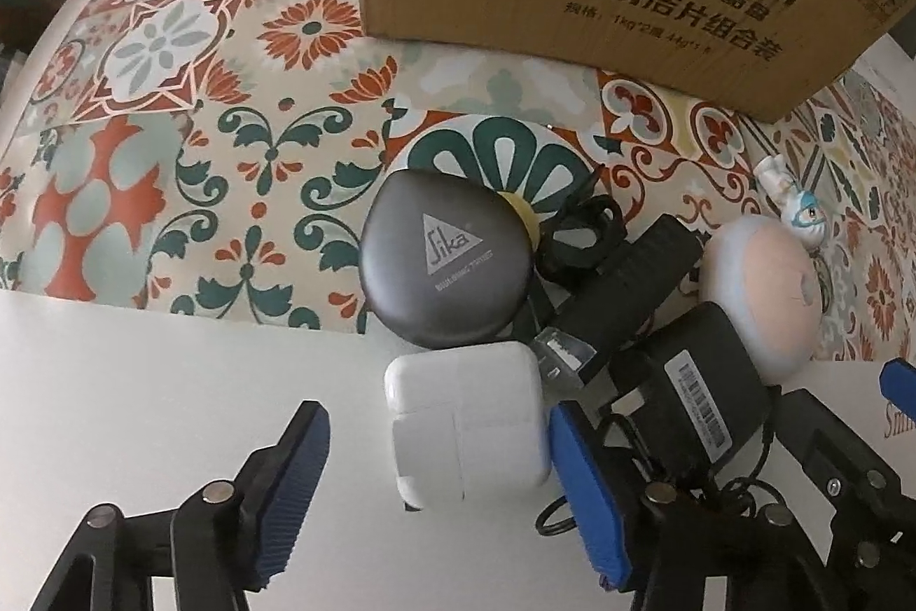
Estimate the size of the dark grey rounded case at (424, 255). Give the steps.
Real size ≈ 5.2 cm
Edge pixels: (362, 233), (526, 293)
Apparent size = √((526 - 362)² + (293 - 233)²) = 175 px
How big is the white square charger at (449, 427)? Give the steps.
Real size ≈ 4.3 cm
Edge pixels: (391, 435), (545, 415)
Apparent size = √((545 - 391)² + (435 - 415)²) = 155 px
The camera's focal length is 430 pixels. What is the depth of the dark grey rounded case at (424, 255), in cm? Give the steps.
Depth = focal length · real size / apparent size = 430 · 5.2 / 175 = 12.8 cm
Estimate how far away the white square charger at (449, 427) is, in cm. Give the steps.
Depth = focal length · real size / apparent size = 430 · 4.3 / 155 = 11.9 cm
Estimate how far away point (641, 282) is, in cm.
12.5
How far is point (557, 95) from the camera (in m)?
0.170
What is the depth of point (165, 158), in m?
0.151
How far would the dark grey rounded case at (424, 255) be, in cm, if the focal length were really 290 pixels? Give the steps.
Depth = focal length · real size / apparent size = 290 · 5.2 / 175 = 8.6 cm
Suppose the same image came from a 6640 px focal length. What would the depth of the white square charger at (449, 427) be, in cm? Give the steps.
Depth = focal length · real size / apparent size = 6640 · 4.3 / 155 = 184.2 cm
